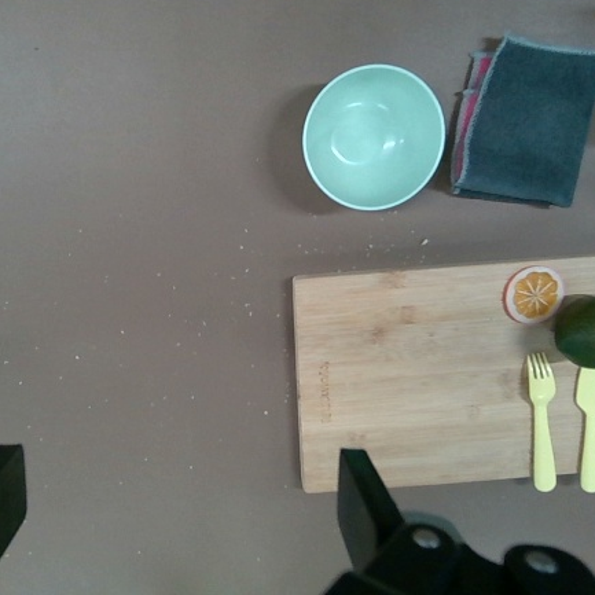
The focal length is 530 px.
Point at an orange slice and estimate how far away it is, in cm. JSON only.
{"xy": [535, 292], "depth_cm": 51.2}
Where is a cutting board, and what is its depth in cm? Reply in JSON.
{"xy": [408, 355], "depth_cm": 52.9}
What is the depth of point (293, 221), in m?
0.514
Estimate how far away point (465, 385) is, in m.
0.536
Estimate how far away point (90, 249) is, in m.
0.521
